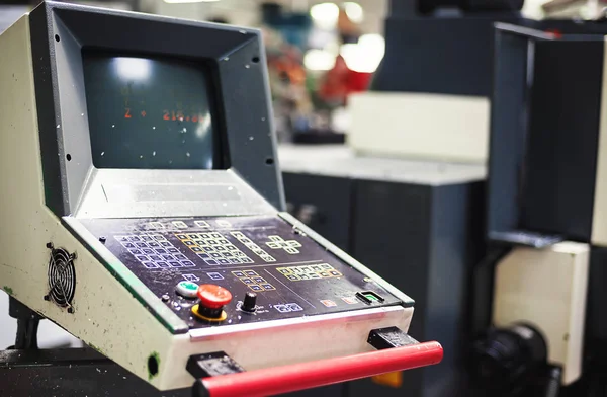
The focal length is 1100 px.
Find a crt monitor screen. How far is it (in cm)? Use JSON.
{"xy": [149, 112], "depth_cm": 163.6}
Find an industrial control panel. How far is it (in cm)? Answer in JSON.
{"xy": [236, 267], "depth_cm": 148.9}
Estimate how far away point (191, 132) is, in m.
1.692
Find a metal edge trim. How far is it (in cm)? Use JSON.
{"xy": [292, 322], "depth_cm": 139.7}
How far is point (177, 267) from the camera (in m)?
1.442
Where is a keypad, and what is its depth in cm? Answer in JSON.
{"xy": [154, 251], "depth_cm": 146.4}
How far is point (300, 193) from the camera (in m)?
2.445
